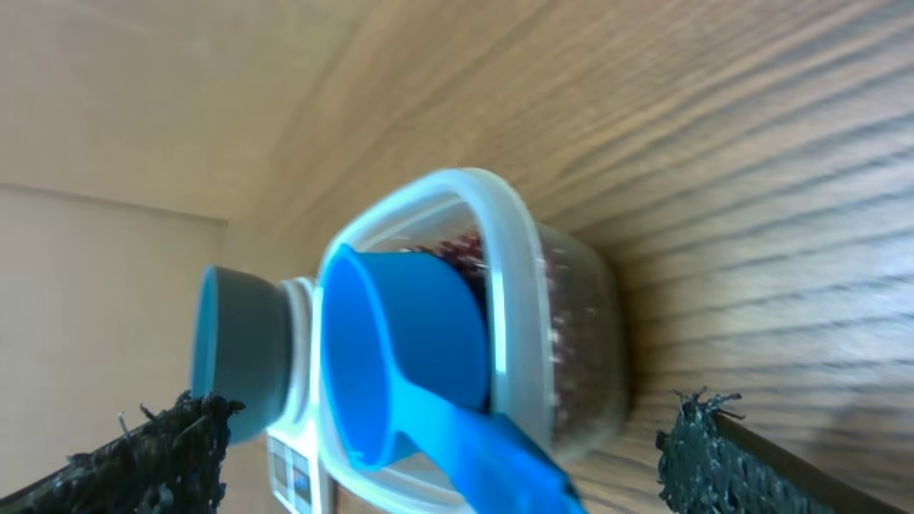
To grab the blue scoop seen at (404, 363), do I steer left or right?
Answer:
Easy: left.
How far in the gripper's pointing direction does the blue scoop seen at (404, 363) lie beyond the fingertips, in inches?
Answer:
It's 2in.
